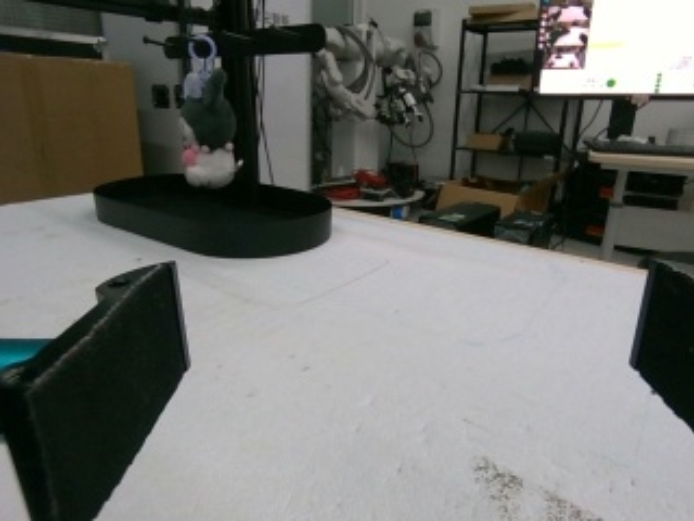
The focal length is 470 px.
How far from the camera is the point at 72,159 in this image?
6.333 ft

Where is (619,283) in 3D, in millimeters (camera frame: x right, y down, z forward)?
(212, 18, 361)

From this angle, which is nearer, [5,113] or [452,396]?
[452,396]

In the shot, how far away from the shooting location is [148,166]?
250.6cm

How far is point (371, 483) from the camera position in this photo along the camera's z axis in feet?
0.566

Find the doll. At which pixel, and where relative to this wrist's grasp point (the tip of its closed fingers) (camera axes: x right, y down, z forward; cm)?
(207, 135), offset (-16.2, -14.1, 39.9)

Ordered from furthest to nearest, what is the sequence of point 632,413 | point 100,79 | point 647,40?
point 100,79, point 647,40, point 632,413

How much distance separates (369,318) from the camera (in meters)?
0.300

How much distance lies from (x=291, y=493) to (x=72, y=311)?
0.213 m

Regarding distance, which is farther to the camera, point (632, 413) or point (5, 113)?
point (5, 113)

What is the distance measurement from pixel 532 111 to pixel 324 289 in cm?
303.9

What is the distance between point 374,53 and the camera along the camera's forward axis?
299.3 cm

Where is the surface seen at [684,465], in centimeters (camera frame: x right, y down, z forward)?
(13.2, 8.1, 18.1)

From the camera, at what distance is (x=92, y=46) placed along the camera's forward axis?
216.6 centimetres

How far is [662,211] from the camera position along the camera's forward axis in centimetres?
159.9

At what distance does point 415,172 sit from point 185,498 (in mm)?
3325

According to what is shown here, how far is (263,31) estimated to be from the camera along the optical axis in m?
0.451

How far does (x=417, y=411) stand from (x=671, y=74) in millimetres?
1628
